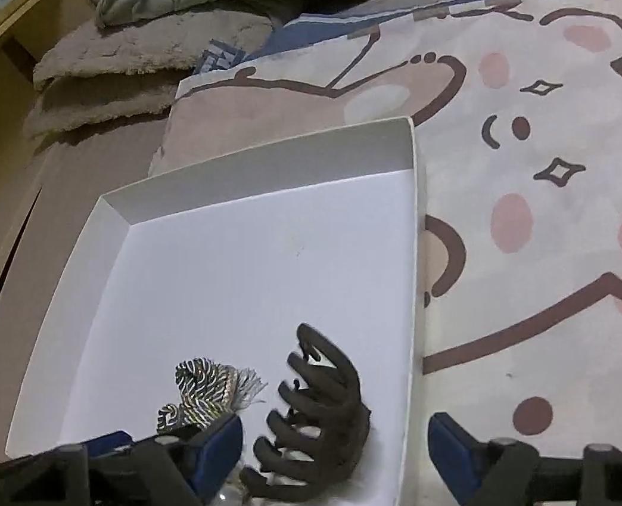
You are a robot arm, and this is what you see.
What's the depth of the blanket at [566, 314] in this frame (cm)? Number only. Answer: 21.5
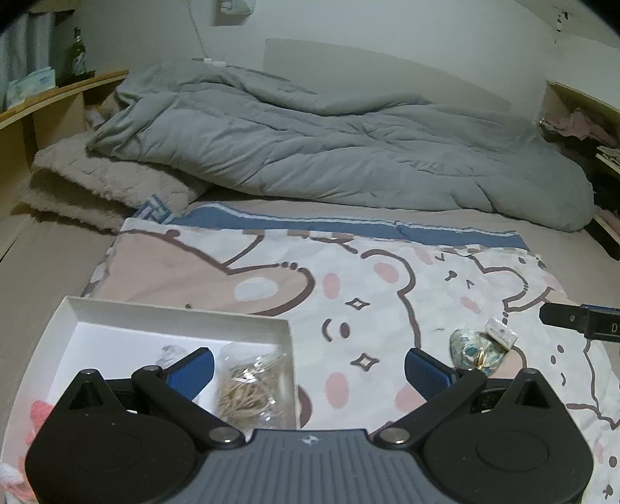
What's the depth of the rumpled grey duvet at [329, 144] in this frame (cm)? Number only. Answer: 68.1
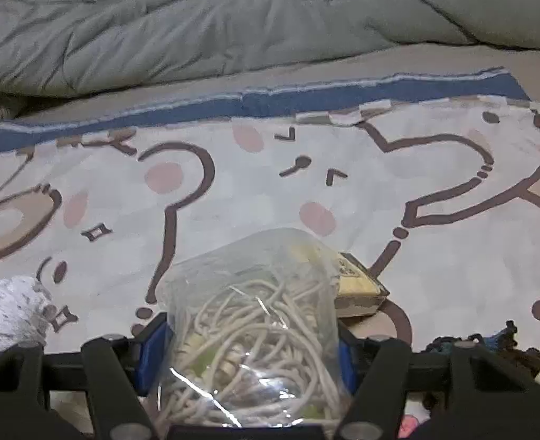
What's the depth of the yellowish packet at [362, 285] in this frame (cm)? Number only. Answer: 27.0
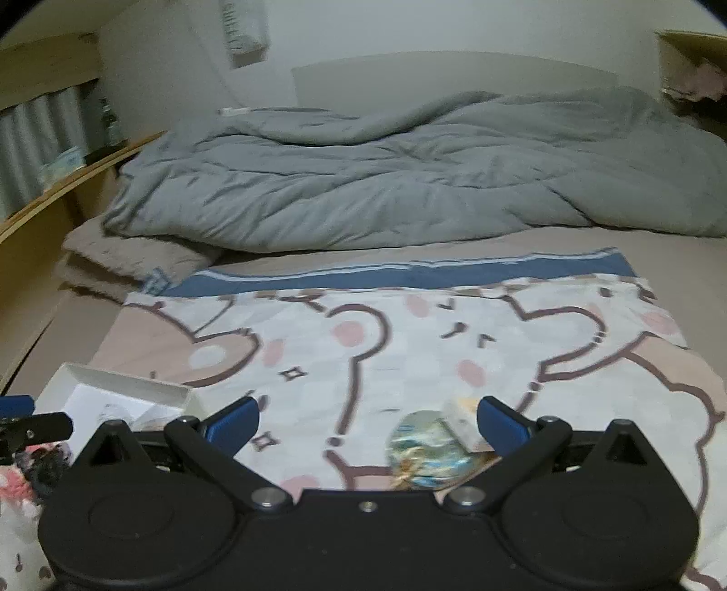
What's the depth of the packet at [464, 421] in this frame (cm)? Number only. Answer: 27.8
